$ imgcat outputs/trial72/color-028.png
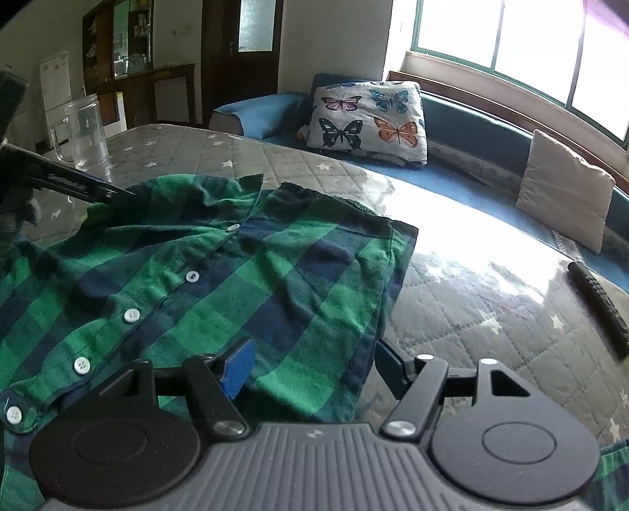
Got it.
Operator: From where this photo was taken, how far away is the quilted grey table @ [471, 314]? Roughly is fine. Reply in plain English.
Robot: Maybe 229 mm.
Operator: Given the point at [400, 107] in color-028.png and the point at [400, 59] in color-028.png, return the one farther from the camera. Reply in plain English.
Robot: My answer is the point at [400, 59] in color-028.png.
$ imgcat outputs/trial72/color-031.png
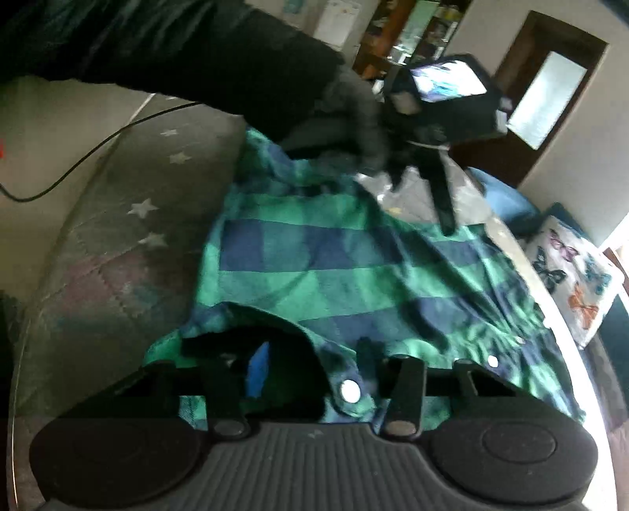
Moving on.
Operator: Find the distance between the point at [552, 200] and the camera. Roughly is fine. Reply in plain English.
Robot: It's 1431 mm away.
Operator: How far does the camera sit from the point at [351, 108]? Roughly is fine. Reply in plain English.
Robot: It's 197 mm away.
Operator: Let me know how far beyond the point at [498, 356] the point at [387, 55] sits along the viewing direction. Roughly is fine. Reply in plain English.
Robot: Depth difference is 3258 mm.
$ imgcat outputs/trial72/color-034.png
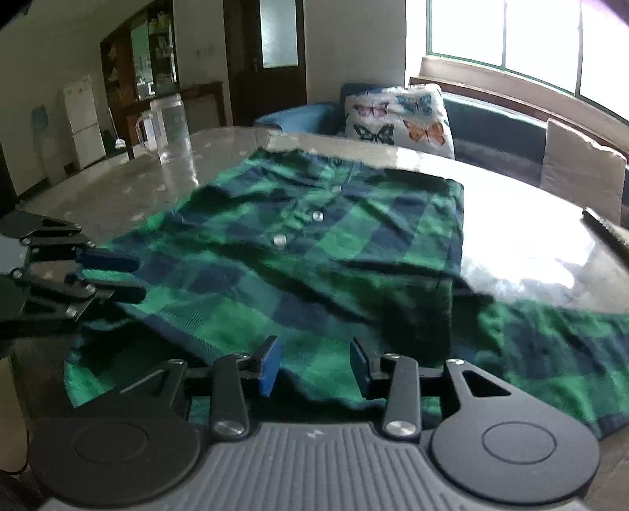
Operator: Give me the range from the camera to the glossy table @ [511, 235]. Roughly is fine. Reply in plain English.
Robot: The camera is 297 mm from the glossy table @ [511, 235].
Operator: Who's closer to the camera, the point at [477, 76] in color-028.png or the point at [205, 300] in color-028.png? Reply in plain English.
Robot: The point at [205, 300] in color-028.png is closer to the camera.
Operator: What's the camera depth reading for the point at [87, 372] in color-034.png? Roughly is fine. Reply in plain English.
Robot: Its depth is about 154 mm.
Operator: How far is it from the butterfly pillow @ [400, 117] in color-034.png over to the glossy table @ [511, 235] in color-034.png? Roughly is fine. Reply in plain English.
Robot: roughly 1369 mm
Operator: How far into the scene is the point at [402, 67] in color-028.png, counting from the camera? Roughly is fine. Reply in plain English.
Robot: Looks like 1798 mm.
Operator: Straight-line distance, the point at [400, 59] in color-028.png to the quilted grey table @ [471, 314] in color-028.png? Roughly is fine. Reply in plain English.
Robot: They're about 2185 mm apart.
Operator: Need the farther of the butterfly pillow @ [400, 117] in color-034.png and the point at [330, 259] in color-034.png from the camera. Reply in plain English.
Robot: the butterfly pillow @ [400, 117] in color-034.png
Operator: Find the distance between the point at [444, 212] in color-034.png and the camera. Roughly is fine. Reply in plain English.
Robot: Depth: 322 mm.
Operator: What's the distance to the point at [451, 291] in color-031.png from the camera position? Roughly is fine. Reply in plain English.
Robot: That's 281 mm.
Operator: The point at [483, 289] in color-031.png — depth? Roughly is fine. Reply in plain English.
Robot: Roughly 309 mm from the viewpoint.
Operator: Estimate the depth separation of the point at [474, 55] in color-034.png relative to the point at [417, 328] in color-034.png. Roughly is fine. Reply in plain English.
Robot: The gap is 1454 mm.
